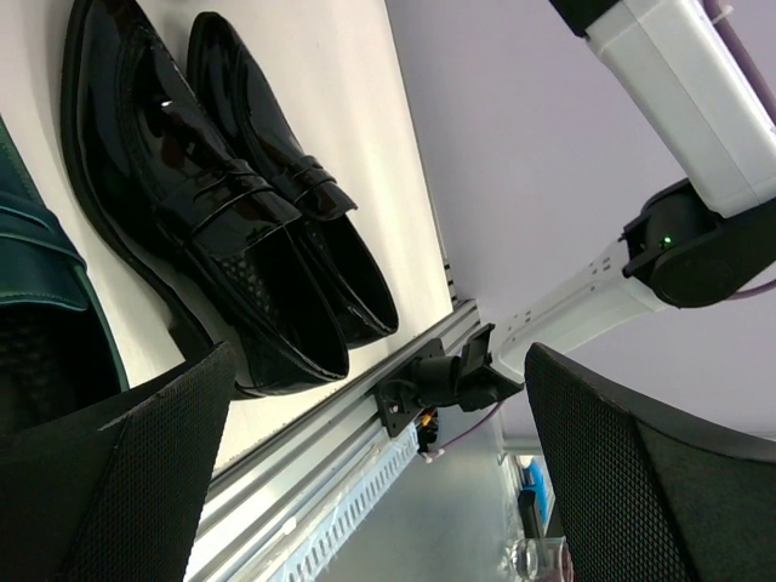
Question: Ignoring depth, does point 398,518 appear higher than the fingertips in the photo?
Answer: No.

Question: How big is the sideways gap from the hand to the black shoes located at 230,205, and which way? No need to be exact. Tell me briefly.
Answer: Best guess: 10cm to the left.

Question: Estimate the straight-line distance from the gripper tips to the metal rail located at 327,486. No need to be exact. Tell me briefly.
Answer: roughly 37cm

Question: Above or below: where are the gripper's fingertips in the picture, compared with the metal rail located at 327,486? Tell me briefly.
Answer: The gripper's fingertips appear above the metal rail located at 327,486 in the picture.

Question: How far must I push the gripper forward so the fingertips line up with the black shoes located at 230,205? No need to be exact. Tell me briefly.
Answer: Roughly 16cm ahead of the tips.

